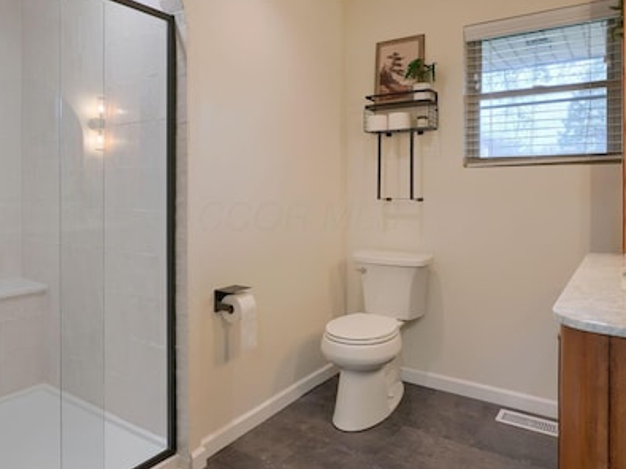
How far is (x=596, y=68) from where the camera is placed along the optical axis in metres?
2.44

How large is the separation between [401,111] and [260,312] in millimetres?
1446

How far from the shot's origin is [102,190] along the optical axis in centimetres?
229

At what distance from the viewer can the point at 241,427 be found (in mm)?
2368

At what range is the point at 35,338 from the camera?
2.68m

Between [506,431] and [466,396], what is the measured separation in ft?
1.34

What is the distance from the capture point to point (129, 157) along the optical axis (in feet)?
7.24

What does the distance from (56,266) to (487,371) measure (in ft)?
8.09

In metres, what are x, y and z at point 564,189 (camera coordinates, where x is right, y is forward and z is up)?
(1.31, 2.51, 0.24)

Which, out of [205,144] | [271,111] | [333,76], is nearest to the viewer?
[205,144]

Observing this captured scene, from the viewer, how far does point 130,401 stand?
2286 millimetres

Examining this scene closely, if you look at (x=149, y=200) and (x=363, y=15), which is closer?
(x=149, y=200)

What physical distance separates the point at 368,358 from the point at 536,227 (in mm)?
1162

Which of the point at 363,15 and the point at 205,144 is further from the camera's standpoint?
the point at 363,15

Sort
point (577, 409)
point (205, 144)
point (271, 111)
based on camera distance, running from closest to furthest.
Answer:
1. point (577, 409)
2. point (205, 144)
3. point (271, 111)

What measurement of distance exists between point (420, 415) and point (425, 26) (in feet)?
7.32

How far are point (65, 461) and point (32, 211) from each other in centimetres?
129

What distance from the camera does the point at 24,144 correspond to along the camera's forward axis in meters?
2.46

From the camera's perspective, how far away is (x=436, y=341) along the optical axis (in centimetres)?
292

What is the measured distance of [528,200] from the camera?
260 cm

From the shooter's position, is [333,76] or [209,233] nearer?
[209,233]

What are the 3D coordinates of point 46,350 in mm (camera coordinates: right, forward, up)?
(-1518, 2692, -660)

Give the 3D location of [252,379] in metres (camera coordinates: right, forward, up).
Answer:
(-0.31, 2.46, -0.74)
